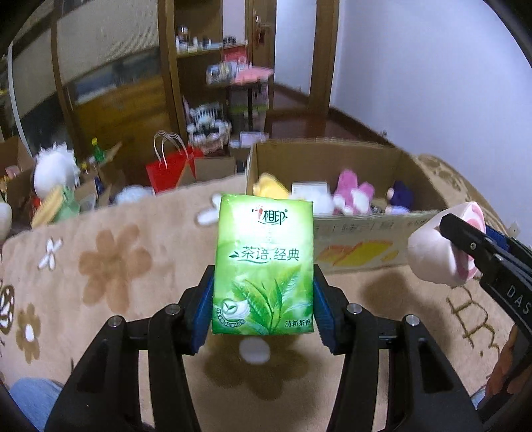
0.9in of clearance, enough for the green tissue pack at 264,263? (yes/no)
no

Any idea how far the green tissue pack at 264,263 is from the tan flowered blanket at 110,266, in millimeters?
~286mm

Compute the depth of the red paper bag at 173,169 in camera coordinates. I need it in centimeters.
~71.2cm

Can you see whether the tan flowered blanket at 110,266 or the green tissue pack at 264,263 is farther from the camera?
the tan flowered blanket

